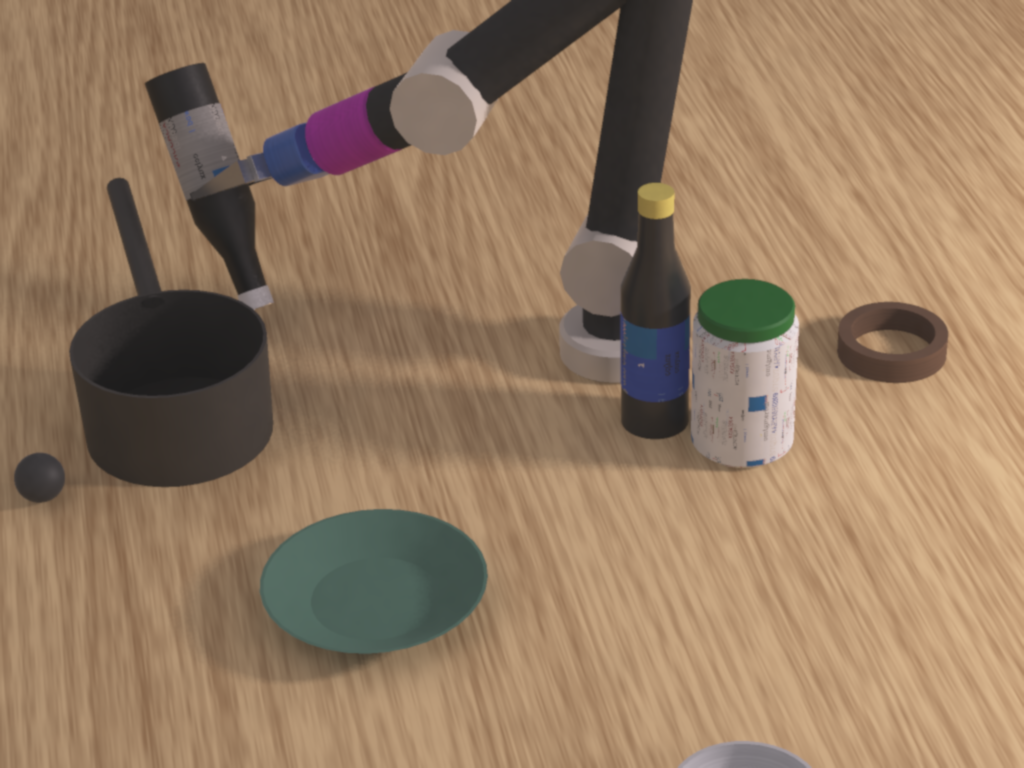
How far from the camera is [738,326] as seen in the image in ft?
6.394

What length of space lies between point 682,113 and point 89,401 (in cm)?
83.3

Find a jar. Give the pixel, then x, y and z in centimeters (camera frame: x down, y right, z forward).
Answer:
(744,373), at (-0.9, 19.3, 196.5)

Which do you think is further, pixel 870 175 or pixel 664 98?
pixel 870 175

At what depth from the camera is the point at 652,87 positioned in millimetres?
1981

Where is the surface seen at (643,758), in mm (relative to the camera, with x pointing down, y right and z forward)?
(275, 96, 1736)

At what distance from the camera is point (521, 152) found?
8.201 feet

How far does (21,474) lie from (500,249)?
57.0 cm

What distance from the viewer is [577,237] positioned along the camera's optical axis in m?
2.095

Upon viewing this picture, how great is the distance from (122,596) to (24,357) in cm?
38.0

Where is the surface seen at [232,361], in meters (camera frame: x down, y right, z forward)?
(-0.020, -0.252, 2.136)

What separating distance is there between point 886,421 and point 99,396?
0.682m

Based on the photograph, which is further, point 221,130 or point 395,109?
point 221,130

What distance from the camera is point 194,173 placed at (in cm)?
218.1

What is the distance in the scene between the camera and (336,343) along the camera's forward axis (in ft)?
7.239

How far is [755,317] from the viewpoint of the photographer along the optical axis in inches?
77.14

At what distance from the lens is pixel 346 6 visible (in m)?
2.807

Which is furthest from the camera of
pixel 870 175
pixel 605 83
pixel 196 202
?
pixel 605 83
